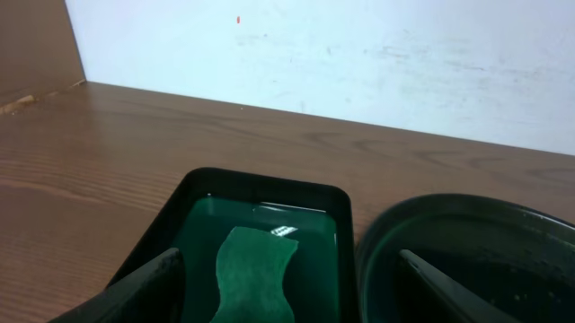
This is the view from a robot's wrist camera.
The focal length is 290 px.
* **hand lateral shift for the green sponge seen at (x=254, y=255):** 31 millimeters to the left
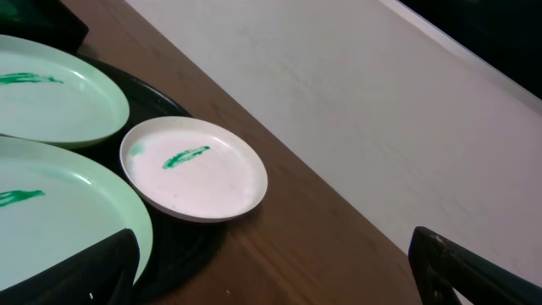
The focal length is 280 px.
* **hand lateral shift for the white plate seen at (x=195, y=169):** 99 millimeters to the left
